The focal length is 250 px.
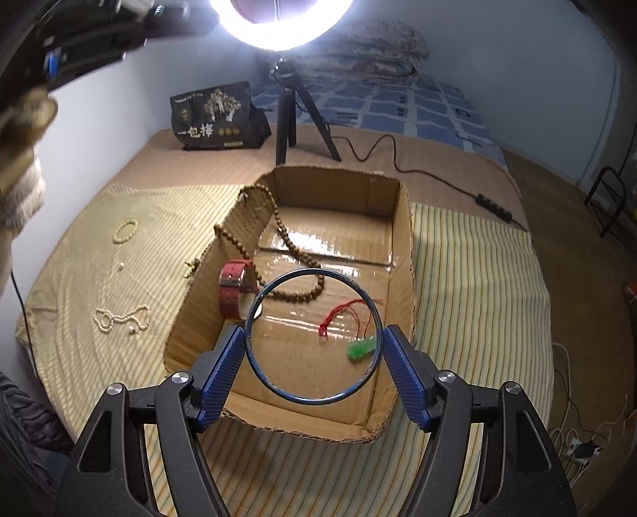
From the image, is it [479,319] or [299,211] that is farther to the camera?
[299,211]

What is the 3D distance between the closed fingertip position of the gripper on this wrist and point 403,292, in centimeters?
9.7

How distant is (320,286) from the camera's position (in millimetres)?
246

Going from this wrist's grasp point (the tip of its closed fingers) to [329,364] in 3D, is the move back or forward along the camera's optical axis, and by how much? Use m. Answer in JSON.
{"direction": "forward", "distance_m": 0.072}

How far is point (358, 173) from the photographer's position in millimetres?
266

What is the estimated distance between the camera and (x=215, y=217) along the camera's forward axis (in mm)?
334

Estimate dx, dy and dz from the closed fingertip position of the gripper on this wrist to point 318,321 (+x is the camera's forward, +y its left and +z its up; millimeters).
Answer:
(98, -3, -17)

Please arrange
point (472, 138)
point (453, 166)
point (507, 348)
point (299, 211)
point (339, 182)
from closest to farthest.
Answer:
point (507, 348), point (339, 182), point (299, 211), point (453, 166), point (472, 138)

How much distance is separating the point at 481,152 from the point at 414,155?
0.22 m

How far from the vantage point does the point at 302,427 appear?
14.4 centimetres

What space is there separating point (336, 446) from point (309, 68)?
4.037 feet

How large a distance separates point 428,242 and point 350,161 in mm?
215

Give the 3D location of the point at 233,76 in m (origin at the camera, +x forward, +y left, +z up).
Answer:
(0.788, 0.347, 0.814)

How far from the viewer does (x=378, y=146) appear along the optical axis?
1.404ft

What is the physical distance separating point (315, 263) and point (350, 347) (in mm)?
100

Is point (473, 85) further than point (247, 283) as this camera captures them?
Yes

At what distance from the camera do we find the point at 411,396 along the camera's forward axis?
0.240 ft

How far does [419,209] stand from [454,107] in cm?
76.0

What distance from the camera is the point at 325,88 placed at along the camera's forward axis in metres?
0.77

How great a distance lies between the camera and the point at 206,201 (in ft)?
1.18

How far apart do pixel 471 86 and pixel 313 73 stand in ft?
3.14

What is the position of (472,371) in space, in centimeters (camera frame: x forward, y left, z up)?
(18.4, -15.4, -10.4)

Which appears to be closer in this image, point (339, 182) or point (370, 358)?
point (370, 358)

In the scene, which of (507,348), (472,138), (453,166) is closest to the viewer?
(507,348)

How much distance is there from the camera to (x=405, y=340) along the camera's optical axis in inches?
3.75

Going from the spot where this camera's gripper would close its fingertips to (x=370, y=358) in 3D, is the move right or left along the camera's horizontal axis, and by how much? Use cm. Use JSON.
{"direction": "right", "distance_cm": 4.8}

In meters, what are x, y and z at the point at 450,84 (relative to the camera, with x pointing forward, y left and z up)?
(0.977, -0.798, 1.053)
